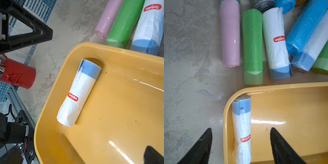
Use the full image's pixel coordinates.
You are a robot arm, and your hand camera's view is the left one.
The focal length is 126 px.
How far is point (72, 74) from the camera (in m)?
0.31
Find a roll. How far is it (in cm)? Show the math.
Location: (78, 92)
Endpoints: (63, 125), (92, 62)
Size in pixels = sqrt((92 - 63)^2 + (125 - 62)^2) = 69 px
Actual size: about 14.7 cm
Depth = focal length * actual size / size in pixels = 126 * 14.7 / 69 = 26.8 cm
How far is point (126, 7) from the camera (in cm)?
26.5
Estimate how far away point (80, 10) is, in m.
0.45
